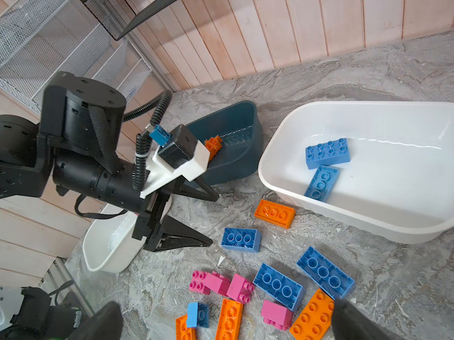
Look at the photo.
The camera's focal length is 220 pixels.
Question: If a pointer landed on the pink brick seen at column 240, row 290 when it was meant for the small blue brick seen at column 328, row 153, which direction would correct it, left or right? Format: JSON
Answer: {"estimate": "right"}

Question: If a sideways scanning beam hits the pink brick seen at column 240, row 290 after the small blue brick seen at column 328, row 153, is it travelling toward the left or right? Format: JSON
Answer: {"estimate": "left"}

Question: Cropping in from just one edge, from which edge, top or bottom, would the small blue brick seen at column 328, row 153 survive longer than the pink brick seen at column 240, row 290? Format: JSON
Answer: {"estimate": "bottom"}

